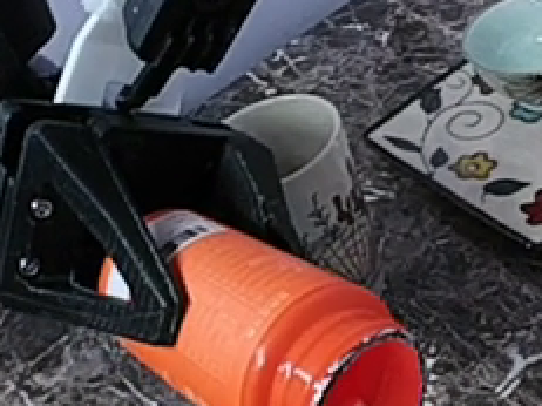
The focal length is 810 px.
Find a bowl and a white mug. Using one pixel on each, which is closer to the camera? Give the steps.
Bowl: pixel (512, 36), depth ≈ 62.5 cm
White mug: pixel (299, 127), depth ≈ 50.7 cm
Compare the depths: 50.7 < 62.5
Closer to the camera: white mug
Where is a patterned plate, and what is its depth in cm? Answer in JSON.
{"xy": [524, 165], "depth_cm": 57.1}
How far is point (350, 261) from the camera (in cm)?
49.8
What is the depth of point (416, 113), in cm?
65.8
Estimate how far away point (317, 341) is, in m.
0.192
